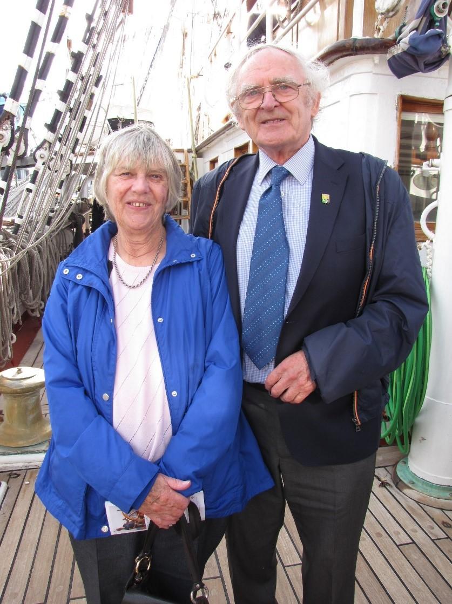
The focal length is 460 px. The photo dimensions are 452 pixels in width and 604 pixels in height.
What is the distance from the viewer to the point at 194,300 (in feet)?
4.43

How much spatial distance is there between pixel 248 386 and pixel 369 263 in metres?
0.57

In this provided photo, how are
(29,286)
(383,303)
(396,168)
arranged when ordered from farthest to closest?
(29,286), (396,168), (383,303)

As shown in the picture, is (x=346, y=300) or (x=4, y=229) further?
(x=4, y=229)

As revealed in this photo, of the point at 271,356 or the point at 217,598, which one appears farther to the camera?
the point at 217,598

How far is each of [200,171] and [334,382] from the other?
1104cm

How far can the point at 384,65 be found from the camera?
2.99 m

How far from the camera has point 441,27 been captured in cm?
241

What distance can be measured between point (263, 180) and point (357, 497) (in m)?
1.10

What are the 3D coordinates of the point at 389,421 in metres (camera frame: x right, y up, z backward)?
(1.07, -0.79, -3.01)

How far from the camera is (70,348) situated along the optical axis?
4.23 feet

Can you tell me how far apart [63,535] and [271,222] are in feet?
6.32

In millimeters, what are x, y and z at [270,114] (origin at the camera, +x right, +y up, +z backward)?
(141, 590, -1438)

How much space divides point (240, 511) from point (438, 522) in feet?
4.73

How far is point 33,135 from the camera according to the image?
911 centimetres

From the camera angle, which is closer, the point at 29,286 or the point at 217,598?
the point at 217,598

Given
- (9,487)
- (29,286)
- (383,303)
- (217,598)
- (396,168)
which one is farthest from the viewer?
(29,286)

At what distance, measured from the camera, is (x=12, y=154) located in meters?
3.14

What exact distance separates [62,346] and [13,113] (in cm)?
237

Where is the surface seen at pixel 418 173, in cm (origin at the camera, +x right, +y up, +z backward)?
(143, 95, -339)

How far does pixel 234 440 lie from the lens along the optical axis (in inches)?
56.5

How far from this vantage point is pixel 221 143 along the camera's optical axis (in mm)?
8758

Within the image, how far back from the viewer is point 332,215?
4.50 ft
